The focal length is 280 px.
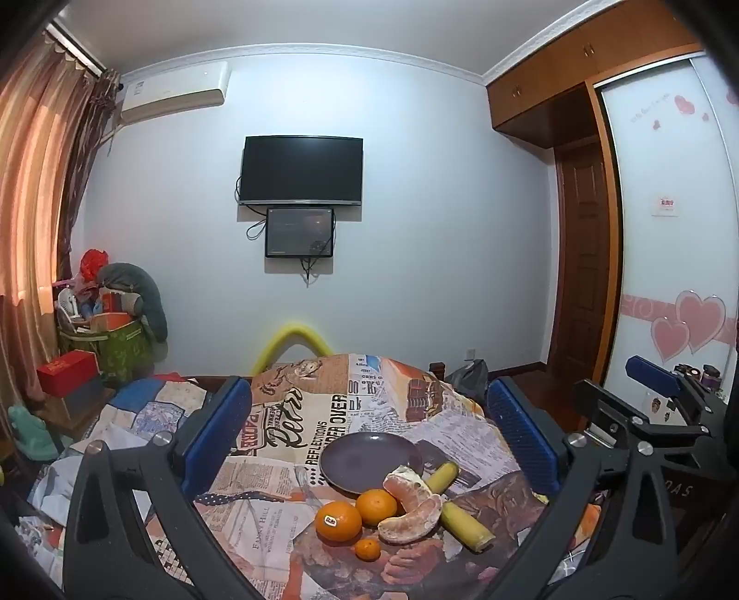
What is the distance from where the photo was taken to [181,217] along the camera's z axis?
4.690ft

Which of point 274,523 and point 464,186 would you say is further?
point 464,186

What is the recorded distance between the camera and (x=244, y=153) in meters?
1.405

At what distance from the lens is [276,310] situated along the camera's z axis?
1.657 metres

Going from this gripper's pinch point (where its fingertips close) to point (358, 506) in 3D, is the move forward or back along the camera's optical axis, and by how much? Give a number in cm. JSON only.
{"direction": "forward", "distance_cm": 20.5}

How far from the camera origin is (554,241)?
2.080 meters

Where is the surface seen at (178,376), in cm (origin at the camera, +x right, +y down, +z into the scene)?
(-84.0, 34.6, 100.3)

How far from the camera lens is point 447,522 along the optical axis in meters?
0.306

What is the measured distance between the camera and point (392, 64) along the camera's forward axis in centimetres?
157.5

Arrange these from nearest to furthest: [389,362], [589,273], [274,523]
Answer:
[274,523] → [389,362] → [589,273]

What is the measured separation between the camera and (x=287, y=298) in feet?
5.458

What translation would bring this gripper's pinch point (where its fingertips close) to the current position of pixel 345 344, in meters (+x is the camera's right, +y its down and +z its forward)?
(-0.160, 0.259, 1.661)

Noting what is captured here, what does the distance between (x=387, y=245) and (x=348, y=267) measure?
0.926ft

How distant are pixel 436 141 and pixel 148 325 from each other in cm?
224.5

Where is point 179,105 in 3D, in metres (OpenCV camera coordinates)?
(-1.283, -1.293, 1.253)

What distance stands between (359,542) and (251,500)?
0.184 meters

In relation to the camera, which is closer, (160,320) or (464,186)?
(160,320)

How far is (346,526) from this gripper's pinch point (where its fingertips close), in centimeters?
30.9

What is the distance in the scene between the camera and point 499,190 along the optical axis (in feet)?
6.262

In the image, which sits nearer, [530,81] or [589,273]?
[530,81]

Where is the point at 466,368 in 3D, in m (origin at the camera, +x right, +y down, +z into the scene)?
(0.637, 0.468, 1.769)

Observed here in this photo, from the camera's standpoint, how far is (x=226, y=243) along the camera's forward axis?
152.9 centimetres

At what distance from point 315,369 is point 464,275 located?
4.614 ft

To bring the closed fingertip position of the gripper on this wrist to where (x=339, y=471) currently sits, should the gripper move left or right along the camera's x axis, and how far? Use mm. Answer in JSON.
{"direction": "left", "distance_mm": 56}

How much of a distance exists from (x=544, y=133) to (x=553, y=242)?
94.6 centimetres

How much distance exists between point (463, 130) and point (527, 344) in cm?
184.4

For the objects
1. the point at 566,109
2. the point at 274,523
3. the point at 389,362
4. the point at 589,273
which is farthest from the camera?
the point at 589,273
